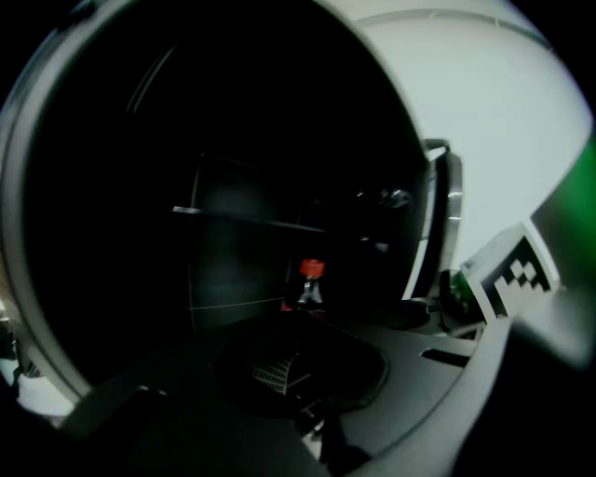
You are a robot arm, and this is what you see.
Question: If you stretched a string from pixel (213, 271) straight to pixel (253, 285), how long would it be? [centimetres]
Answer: 10.4

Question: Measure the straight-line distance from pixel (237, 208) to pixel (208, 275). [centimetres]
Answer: 16.1

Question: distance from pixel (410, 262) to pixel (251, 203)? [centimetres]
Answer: 33.7

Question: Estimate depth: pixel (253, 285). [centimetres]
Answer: 33.6

